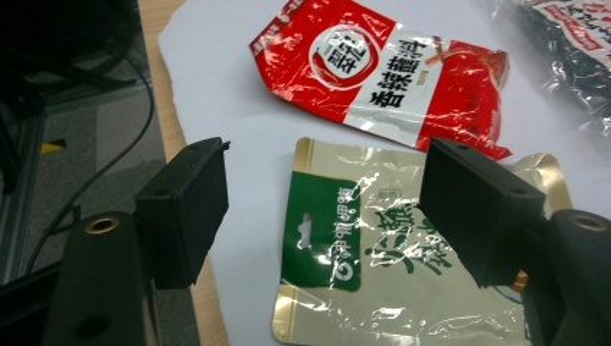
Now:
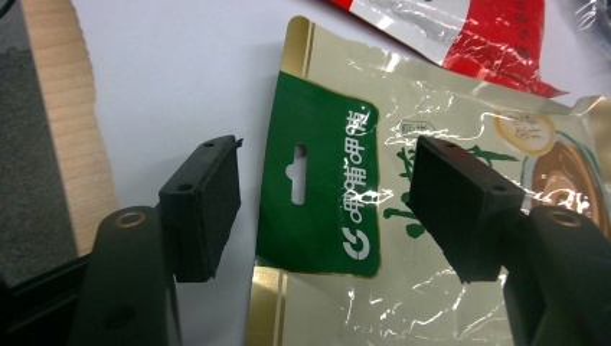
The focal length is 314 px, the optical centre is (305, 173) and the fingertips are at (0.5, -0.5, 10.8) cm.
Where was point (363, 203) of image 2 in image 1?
[350, 245]
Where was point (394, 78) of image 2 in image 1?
[371, 163]
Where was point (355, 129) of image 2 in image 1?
[344, 199]
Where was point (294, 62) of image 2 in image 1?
[301, 164]
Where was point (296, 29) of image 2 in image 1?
[301, 145]
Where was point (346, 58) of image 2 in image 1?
[336, 156]
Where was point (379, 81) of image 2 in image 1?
[360, 167]
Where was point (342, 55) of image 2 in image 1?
[333, 154]
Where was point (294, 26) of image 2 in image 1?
[300, 143]
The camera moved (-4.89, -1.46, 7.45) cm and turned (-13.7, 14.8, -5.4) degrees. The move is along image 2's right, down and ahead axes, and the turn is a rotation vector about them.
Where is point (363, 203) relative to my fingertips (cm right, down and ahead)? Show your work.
Match in image 1: (350, 245)
Lens distortion: small
With the camera's turn undone = (350, 245) rotated by (13.7, -14.8, 5.4) degrees = (265, 168)
Disparity in x = 265 - 363 = -98 px
Pixels from centre = 265 - 305 = -40 px
Depth = (focal length * move right - pixels from centre * move ahead) / disparity = (314 * (-4.89) - (-40) * 7.45) / (-98) = (-1535.46 - (-298)) / (-98) = -1237.46 / (-98) = 12.6 cm
Right of the camera = (x - centre x) * depth / focal length = (363 - 305) * 12.6 / 314 = 2.3 cm
Down from the camera = (y - centre y) * depth / focal length = (203 - 173) * 12.6 / 314 = 1.2 cm
From the fingertips = (right, down, depth) - fingertips = (2.3, 1.2, 12.6) - (0.5, -0.5, 10.8) = (1.8, 1.7, 1.8) cm
Would the fingertips close on that exact spot? no
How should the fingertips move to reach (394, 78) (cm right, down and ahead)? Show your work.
Match in image 1: (371, 163)
Lens distortion: small
With the camera's turn undone = (371, 163) rotated by (13.7, -14.8, 5.4) degrees = (294, 89)
Disparity in x = 294 - 394 = -100 px
Pixels from centre = 294 - 305 = -11 px
Depth = (focal length * move right - pixels from centre * move ahead) / disparity = (314 * (-4.89) - (-11) * 7.45) / (-100) = (-1535.46 - (-81.95)) / (-100) = -1453.51 / (-100) = 14.5 cm
Right of the camera = (x - centre x) * depth / focal length = (394 - 305) * 14.5 / 314 = 4.1 cm
Down from the camera = (y - centre y) * depth / focal length = (78 - 173) * 14.5 / 314 = -4.4 cm
From the fingertips = (right, down, depth) - fingertips = (4.1, -4.4, 14.5) - (0.5, -0.5, 10.8) = (3.6, -3.9, 3.7) cm
Would the fingertips close on that exact spot? no
